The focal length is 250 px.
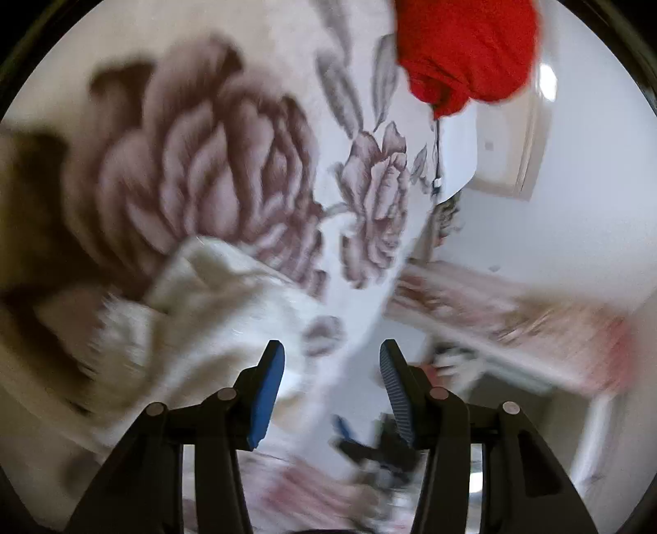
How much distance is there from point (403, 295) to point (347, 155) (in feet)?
4.522

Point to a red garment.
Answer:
[468,54]

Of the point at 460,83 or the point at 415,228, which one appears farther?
the point at 415,228

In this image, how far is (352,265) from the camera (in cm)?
53.9

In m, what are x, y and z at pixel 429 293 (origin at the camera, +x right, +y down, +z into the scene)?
(0.620, 0.097, 1.511)

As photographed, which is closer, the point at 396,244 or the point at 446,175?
the point at 396,244

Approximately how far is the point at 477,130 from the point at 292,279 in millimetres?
1240

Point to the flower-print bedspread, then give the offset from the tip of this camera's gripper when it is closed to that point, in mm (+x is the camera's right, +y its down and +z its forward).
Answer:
(197, 164), offset (-114, -131, 45)

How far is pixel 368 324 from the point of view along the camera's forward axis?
2.642 feet

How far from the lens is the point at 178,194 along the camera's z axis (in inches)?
6.74

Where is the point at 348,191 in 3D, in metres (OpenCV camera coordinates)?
(0.030, -0.155, 0.429)

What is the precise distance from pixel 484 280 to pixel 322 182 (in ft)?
5.567

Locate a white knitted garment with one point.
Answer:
[214, 312]

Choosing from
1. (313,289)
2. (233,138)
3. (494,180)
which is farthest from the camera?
(494,180)

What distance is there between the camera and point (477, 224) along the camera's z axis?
4.960 ft

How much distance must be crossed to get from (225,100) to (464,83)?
0.730 metres

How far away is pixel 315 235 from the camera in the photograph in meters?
0.383

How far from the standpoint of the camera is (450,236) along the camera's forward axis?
1.732m

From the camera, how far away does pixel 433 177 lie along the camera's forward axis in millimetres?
969

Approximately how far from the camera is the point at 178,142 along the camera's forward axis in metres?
0.150
